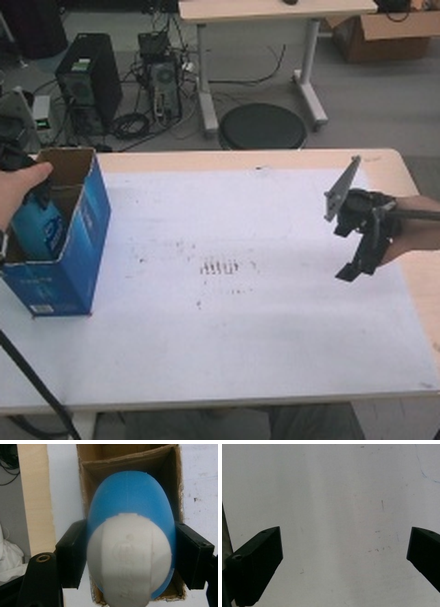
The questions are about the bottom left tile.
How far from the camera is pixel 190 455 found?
0.930 ft

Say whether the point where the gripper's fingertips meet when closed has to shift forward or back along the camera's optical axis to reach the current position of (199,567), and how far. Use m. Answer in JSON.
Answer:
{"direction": "back", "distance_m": 0.040}

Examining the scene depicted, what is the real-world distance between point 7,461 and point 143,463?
49.53 inches

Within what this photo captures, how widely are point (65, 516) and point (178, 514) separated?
0.26m

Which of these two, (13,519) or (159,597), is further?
(13,519)

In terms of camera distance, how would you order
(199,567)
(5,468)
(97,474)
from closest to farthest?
(199,567)
(97,474)
(5,468)

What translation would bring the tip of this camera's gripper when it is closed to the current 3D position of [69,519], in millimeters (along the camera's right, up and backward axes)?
(-102, 21, -223)

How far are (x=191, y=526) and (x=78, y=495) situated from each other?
24.4cm

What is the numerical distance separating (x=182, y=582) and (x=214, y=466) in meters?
0.26

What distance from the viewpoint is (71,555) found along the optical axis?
2.96 inches

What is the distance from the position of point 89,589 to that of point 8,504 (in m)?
1.09

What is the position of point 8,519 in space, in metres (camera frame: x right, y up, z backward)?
(-0.750, 0.048, -1.118)

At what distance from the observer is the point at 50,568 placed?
6.6 centimetres

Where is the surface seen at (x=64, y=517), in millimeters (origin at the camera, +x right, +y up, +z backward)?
(-101, 19, -338)

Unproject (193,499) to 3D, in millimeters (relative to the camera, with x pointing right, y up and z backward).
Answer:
(168, 52, -286)

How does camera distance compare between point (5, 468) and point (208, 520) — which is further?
point (5, 468)

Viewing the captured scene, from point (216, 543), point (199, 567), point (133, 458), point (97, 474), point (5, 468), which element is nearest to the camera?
point (199, 567)

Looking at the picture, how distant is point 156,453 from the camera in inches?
5.63

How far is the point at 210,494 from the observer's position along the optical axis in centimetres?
28.1

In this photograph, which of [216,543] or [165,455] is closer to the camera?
[165,455]

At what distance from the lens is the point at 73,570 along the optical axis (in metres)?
0.08

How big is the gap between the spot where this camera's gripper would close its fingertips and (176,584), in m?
0.09

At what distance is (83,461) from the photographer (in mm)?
152

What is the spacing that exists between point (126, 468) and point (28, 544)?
113.5 centimetres

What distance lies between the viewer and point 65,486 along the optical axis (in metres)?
0.33

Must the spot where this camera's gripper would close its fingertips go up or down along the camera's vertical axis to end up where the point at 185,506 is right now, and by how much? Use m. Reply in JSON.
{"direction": "up", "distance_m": 0.045}

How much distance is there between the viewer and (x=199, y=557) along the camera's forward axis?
0.07m
